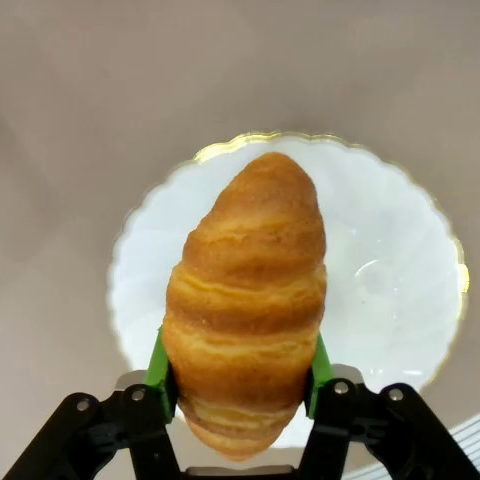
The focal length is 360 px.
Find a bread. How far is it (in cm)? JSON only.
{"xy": [246, 289], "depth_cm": 10.6}
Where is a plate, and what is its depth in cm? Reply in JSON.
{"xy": [392, 279], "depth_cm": 18.9}
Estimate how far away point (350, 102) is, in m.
0.165
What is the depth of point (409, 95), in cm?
15.8
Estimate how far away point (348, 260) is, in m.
0.190
